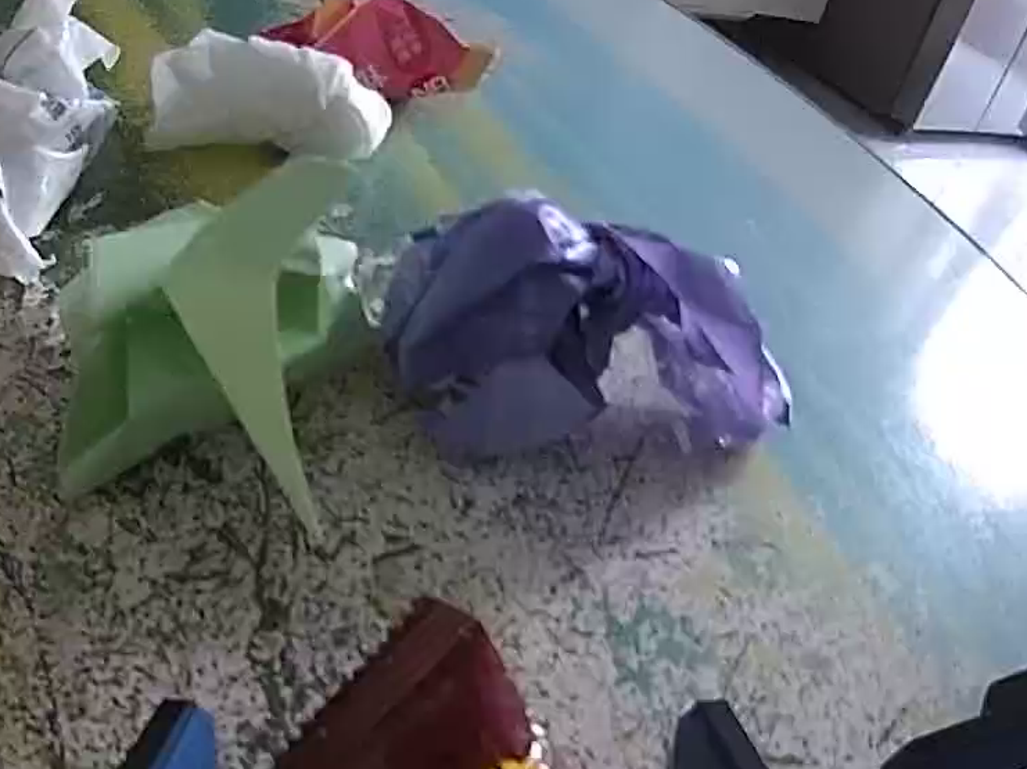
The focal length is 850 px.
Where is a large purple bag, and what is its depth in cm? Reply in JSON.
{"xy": [571, 333], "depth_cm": 16.3}
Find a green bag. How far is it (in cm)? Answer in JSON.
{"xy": [211, 319], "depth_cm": 11.6}
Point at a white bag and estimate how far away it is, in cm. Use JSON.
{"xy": [266, 97], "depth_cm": 20.6}
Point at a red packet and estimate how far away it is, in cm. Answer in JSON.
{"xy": [391, 42], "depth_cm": 24.3}
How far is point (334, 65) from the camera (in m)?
0.206
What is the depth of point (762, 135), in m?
0.309
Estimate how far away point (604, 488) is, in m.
0.174
